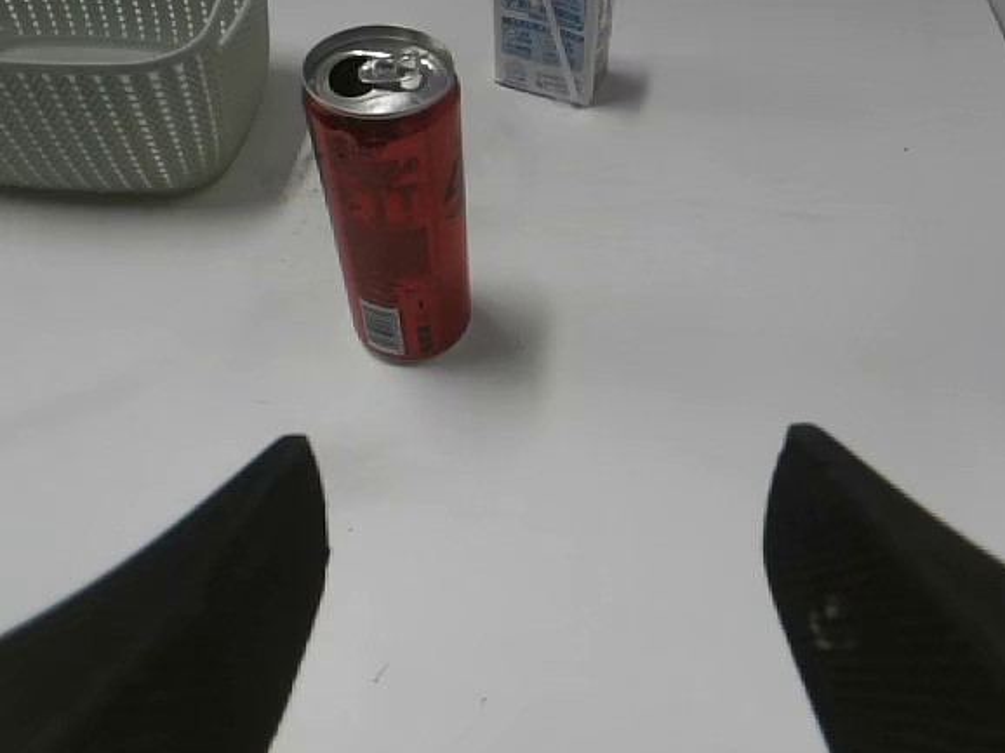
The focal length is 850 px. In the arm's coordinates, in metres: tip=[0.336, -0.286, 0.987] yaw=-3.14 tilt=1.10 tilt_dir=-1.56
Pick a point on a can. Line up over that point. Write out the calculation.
Can: at (379, 86)
Going straight down, the gripper lands: below the image
Error right in the image: about -0.056 m
Error up in the image: about 0.190 m
Image right, in the arm's axes = (cos(yaw), sin(yaw)) = (cos(-3.14), sin(-3.14)) = (-1.000, -0.002)
Image up, in the arm's axes = (-sin(yaw), cos(yaw)) = (0.002, -1.000)
Move = error right * image right + error up * image up = -0.056 * (-1.000, -0.002) + 0.190 * (0.002, -1.000) = (0.056, -0.190) m
New position = tip + move = (0.336, -0.286) + (0.056, -0.190) = (0.392, -0.476) m
Distance to move = sqrt(0.056^2 + (-0.190)^2) = 0.198 m
Lined up already (within 0.02 m)? 0.198 >= 0.02, so no
